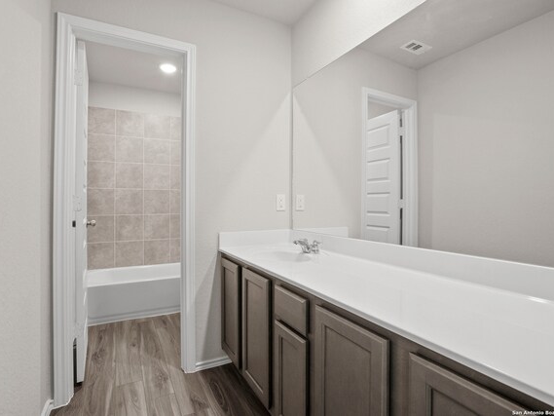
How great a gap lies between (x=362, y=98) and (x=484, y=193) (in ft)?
2.79

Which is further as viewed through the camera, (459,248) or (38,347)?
(38,347)

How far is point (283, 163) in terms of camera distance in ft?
7.54

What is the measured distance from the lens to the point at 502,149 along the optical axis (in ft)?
3.34

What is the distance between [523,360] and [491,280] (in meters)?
0.57

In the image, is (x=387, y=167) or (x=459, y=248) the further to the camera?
(x=387, y=167)

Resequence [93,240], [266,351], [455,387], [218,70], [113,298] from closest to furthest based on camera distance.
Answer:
1. [455,387]
2. [266,351]
3. [218,70]
4. [113,298]
5. [93,240]

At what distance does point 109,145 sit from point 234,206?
220cm

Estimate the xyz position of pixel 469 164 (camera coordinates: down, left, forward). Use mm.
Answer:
(-163, -720, 1123)

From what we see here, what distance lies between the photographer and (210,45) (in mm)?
2057

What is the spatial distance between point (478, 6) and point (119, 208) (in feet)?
11.7

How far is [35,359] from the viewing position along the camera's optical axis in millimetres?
1413

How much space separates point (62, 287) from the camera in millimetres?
1682

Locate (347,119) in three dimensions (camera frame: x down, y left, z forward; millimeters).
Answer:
(-528, -420, 1814)

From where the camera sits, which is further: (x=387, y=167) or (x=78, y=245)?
(x=78, y=245)

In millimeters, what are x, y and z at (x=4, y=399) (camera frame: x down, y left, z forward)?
(663, 941, 1082)

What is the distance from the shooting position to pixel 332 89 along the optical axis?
1943 mm

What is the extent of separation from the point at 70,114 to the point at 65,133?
12 cm

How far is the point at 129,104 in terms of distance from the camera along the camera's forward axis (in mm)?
3587

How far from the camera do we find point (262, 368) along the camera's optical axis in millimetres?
1456

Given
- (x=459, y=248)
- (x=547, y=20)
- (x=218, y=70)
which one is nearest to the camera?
(x=547, y=20)

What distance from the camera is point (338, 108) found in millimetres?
1907

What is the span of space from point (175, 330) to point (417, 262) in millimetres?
2182
